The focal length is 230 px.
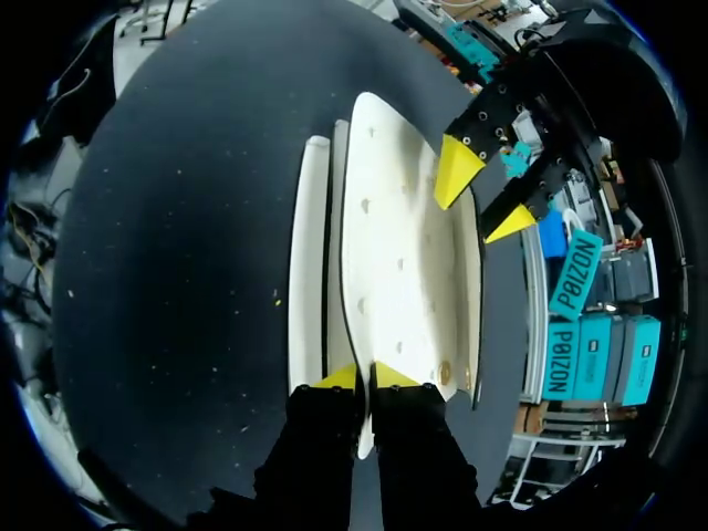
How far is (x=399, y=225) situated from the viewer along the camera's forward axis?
5.49 inches

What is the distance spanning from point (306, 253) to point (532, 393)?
3.540ft

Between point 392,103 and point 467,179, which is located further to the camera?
point 392,103

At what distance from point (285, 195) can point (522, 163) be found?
8.248 ft

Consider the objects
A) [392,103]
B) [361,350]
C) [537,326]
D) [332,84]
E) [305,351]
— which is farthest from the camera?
[537,326]

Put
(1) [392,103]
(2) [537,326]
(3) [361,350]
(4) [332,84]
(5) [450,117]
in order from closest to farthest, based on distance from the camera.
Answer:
(3) [361,350], (4) [332,84], (1) [392,103], (5) [450,117], (2) [537,326]

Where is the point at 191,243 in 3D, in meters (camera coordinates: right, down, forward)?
(-0.095, -0.017, 0.101)

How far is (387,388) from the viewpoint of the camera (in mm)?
84

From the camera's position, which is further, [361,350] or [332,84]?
[332,84]

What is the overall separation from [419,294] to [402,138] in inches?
4.29

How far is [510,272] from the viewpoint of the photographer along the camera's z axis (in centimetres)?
39.4

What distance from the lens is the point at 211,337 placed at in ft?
0.34

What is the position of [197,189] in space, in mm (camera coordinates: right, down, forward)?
(-98, -50, 104)

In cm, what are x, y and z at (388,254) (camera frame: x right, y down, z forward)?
(1.2, -1.1, 13.1)

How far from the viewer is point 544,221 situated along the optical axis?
0.75 m

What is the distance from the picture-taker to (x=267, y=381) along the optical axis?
11.8 centimetres

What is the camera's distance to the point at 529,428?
0.66m

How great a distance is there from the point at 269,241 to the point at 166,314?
75 mm

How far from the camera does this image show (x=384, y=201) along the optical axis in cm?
12.9

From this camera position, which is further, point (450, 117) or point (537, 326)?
point (537, 326)

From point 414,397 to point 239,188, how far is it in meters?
0.14

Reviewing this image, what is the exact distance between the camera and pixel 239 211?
0.12 meters

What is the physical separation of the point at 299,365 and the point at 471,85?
149.53 inches
